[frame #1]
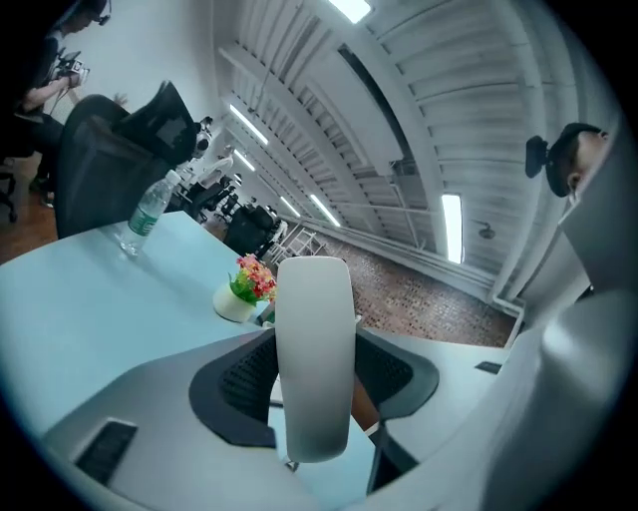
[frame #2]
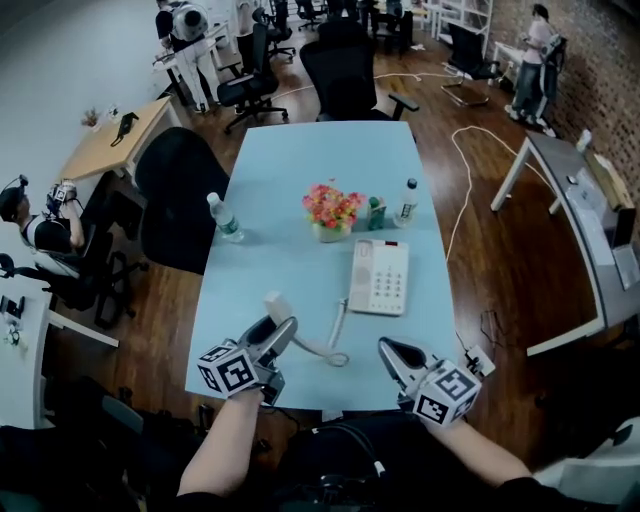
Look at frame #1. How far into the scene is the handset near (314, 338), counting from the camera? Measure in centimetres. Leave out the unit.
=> 8
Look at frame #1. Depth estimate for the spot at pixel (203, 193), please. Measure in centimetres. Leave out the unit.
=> 169
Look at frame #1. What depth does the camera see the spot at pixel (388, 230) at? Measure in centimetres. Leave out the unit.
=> 373
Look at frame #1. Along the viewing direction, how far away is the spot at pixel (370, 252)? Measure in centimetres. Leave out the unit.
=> 411
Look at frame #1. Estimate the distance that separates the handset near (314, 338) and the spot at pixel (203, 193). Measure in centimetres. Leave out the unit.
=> 242
